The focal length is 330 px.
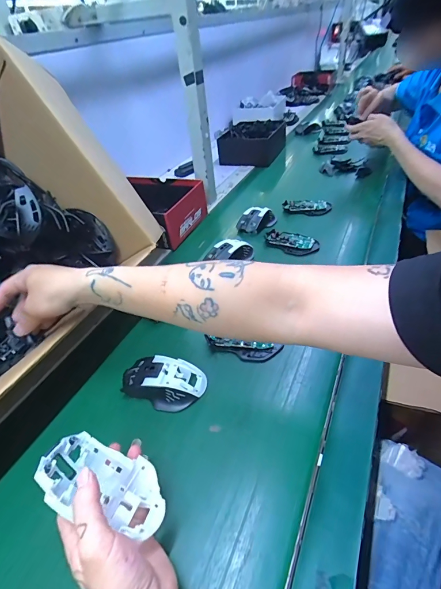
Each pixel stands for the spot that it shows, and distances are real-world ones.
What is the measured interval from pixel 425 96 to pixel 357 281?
0.881 meters

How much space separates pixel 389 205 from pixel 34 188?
74.8 cm

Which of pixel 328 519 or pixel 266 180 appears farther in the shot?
pixel 266 180

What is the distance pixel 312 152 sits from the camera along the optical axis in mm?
1132

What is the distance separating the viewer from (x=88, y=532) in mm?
240

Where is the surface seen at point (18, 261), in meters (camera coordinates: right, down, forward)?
(-0.308, -0.051, 0.497)

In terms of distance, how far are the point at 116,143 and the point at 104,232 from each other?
0.655 meters

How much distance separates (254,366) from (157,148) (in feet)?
2.863

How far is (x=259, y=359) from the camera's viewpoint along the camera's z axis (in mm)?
472

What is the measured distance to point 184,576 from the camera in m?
0.302

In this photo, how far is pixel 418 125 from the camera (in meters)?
0.876

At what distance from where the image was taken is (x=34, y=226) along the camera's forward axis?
500 millimetres

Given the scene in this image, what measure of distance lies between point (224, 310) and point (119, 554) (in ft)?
0.691

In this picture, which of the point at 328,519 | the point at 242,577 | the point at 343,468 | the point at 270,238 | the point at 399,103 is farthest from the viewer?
the point at 399,103

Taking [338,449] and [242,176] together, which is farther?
[242,176]

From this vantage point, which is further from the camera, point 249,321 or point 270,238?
point 270,238

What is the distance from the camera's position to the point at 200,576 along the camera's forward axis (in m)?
0.301

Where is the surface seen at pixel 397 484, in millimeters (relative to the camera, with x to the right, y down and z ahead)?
(238, 256, 438)

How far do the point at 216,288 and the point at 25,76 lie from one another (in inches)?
16.27

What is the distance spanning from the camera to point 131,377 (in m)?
0.454

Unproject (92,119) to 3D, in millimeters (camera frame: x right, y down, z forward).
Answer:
(-391, -537, 997)

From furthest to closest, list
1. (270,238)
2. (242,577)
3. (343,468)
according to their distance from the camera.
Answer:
(270,238) → (343,468) → (242,577)

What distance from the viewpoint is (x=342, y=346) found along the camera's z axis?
0.950 ft
